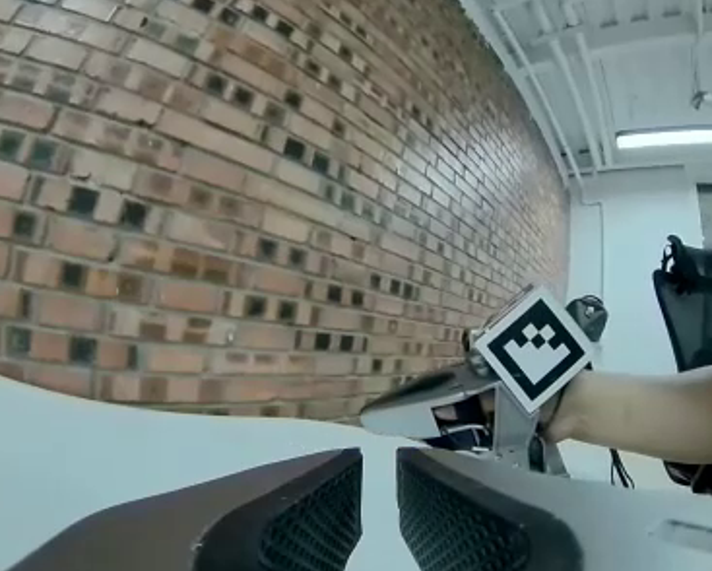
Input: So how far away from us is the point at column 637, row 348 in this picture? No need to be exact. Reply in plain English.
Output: Depth: 203cm.
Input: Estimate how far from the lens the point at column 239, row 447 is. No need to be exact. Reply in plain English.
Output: Maybe 50cm.
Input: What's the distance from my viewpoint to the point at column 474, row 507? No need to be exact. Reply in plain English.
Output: Close to 6cm.
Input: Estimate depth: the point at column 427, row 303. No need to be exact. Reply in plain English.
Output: Maybe 96cm.
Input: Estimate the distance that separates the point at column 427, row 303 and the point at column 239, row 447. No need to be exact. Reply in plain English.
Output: Just about 70cm.
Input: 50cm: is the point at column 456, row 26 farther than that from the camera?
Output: yep
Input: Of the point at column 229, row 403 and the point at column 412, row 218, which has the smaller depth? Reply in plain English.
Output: The point at column 229, row 403, it seems.
